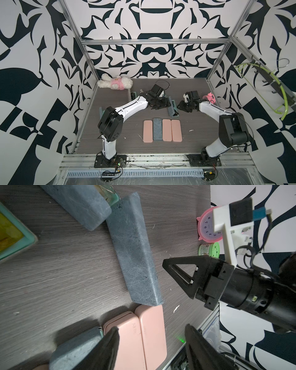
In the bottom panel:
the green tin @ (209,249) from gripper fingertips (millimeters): 372
